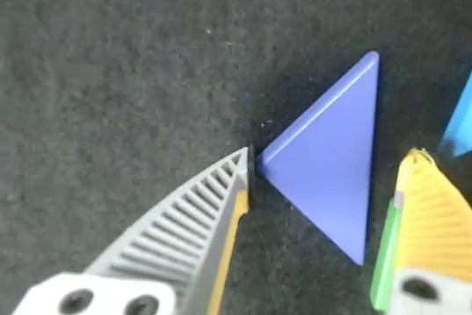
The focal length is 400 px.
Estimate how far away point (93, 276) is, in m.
0.075
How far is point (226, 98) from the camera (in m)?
0.121
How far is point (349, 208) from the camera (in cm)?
11.8
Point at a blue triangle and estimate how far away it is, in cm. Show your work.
Position in the image: (317, 164)
Edge pixels: (264, 150), (371, 158)
Apparent size = √((371 - 264)² + (158 - 150)²) = 107 px
Actual size ≈ 3.1 cm
Distance from the camera = focal length × actual size / apparent size = 400 × 3.1 / 107 = 11.6 cm
